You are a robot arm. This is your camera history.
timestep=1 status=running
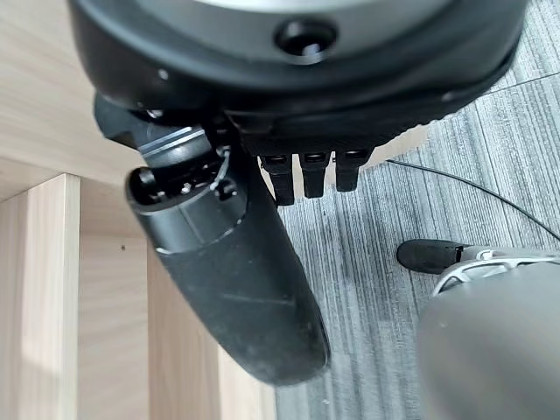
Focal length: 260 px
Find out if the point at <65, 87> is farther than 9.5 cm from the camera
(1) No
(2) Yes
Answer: (2) Yes
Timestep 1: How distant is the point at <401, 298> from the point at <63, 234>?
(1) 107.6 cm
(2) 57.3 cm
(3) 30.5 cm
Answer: (2) 57.3 cm
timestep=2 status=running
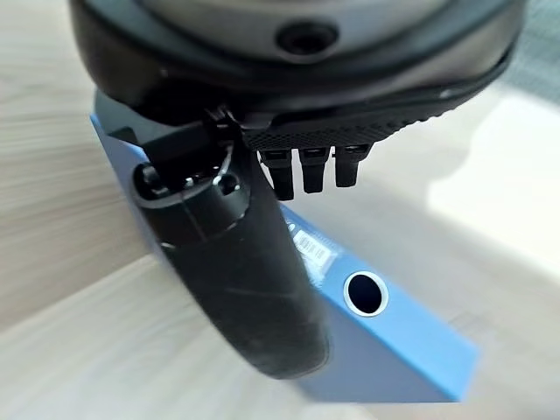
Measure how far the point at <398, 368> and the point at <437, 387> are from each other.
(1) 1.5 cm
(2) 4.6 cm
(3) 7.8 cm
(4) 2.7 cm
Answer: (1) 1.5 cm
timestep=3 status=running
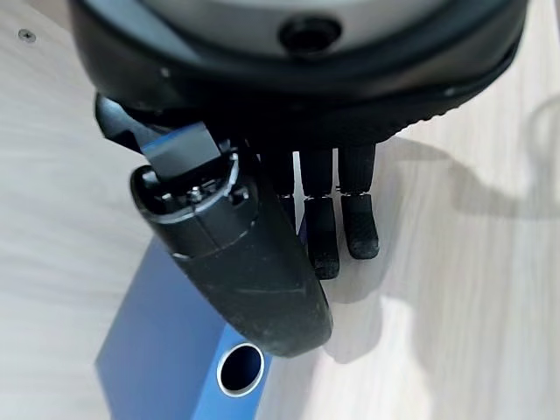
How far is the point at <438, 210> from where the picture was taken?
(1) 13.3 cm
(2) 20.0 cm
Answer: (1) 13.3 cm
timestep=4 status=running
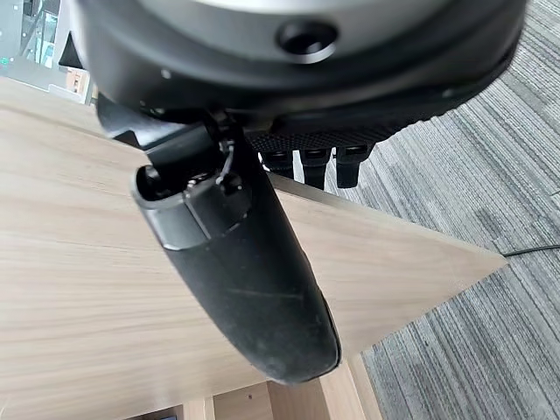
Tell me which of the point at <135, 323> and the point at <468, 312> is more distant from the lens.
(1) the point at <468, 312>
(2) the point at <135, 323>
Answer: (1) the point at <468, 312>
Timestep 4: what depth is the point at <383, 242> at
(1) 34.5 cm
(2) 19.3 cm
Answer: (2) 19.3 cm
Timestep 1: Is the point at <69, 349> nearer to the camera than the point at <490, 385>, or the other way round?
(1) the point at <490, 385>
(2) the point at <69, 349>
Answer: (1) the point at <490, 385>
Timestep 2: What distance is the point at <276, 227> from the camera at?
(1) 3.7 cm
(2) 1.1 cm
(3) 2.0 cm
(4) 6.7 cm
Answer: (4) 6.7 cm
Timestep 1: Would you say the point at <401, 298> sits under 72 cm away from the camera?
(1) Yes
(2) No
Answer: (1) Yes
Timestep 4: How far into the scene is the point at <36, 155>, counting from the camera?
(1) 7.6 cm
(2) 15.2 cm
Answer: (1) 7.6 cm
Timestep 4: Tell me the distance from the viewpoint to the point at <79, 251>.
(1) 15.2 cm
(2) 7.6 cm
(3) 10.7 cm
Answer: (3) 10.7 cm
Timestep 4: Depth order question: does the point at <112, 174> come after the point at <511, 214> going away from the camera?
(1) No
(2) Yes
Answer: (1) No
